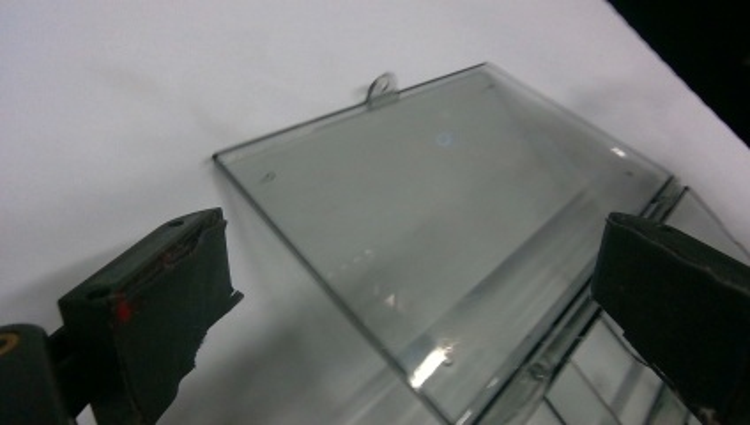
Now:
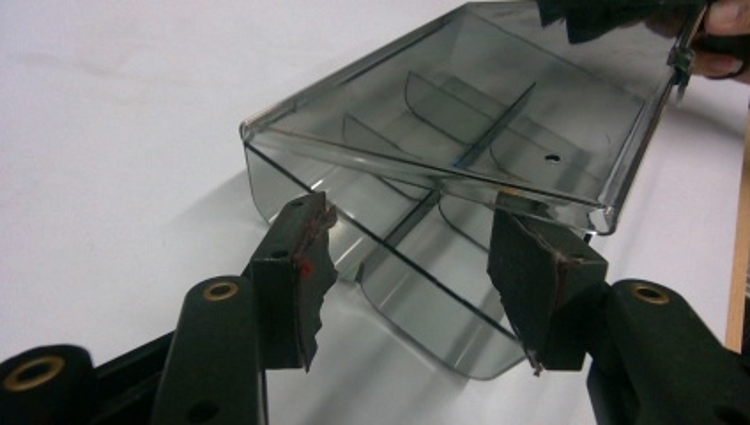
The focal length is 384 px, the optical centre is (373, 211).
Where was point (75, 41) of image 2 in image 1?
[183, 58]
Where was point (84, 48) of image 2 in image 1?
[194, 76]
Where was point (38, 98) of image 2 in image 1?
[126, 165]
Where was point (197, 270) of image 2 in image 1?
out of view
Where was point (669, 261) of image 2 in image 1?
out of view
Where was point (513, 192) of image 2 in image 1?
moved
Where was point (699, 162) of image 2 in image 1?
out of view
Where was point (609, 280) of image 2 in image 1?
out of view
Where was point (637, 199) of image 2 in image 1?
out of view
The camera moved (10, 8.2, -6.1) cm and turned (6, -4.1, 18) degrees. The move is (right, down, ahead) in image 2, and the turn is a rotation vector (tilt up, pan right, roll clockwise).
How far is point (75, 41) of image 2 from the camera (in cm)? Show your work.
Match in image 1: (183, 58)
Lens distortion: small
Corrected for the turn = (183, 58) rotated by (-6, 4.1, -18) degrees = (191, 164)
Shift in y = 164 - 41 = 123 px
Pixels from centre = 164 - 211 = -47 px
Depth = (focal length × move down - pixels from centre × move ahead) / shift = (384 × 8.2 - (-47) × (-6.1)) / 123 = (3148.8 - 286.7) / 123 = 2862.1 / 123 = 23.3 cm
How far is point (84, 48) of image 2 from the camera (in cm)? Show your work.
Match in image 1: (194, 76)
Lens distortion: small
Corrected for the turn = (194, 76) rotated by (-6, 4.1, -18) degrees = (205, 176)
Shift in y = 176 - 48 = 128 px
Pixels from centre = 176 - 211 = -35 px
Depth = (focal length × move down - pixels from centre × move ahead) / shift = (384 × 8.2 - (-35) × (-6.1)) / 128 = (3148.8 - 213.5) / 128 = 2935.3 / 128 = 22.9 cm
